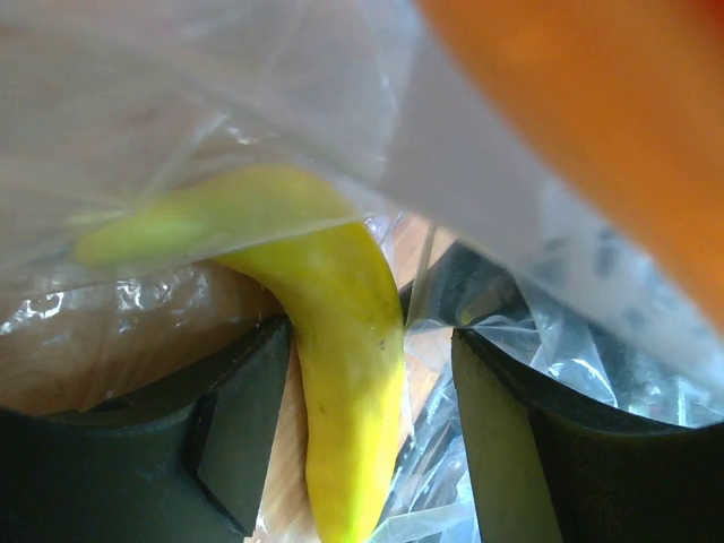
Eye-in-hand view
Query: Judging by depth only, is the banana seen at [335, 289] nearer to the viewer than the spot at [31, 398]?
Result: Nope.
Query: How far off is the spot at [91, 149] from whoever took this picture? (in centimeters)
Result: Roughly 9.4 centimeters from the viewpoint.
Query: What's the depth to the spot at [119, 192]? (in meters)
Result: Approximately 0.101 meters.
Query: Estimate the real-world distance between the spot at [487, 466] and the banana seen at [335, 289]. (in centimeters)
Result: The distance is about 6.3 centimeters.
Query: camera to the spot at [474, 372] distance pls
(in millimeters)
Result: Approximately 113 millimeters.
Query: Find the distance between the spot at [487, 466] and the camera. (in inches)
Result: I'd say 3.9 inches.
